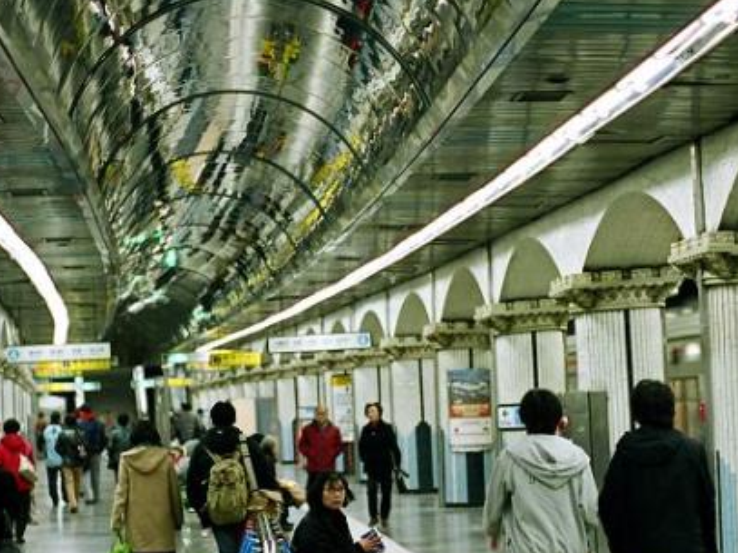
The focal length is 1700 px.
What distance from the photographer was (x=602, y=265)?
18822 mm

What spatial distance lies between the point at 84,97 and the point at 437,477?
46.1ft

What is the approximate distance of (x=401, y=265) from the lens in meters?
25.8

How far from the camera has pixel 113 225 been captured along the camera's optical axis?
2299 cm

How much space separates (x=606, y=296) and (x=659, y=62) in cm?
847

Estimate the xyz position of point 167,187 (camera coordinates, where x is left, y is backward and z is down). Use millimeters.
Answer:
(3034, -25598, -1340)

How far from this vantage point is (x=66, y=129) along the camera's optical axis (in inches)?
496

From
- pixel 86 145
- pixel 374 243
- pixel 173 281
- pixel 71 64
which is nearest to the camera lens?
pixel 71 64

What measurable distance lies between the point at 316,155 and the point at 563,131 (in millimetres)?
9473

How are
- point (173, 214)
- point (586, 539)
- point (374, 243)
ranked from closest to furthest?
point (586, 539), point (374, 243), point (173, 214)

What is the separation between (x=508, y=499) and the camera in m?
8.58

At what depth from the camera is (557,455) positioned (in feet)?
27.8

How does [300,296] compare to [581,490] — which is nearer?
[581,490]

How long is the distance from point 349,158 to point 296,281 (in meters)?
9.43

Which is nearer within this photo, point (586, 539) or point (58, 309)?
point (586, 539)

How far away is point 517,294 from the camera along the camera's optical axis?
2305 centimetres

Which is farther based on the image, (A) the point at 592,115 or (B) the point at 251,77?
(B) the point at 251,77

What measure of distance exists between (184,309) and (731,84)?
1618 inches

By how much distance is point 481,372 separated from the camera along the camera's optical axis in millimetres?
24203

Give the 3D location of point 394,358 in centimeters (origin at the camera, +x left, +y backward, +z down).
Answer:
(-47, -3189, 153)

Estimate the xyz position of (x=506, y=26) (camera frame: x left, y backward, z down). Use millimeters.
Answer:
(-776, -9680, -1412)

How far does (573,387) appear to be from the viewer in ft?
90.9

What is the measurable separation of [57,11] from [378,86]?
5.05m
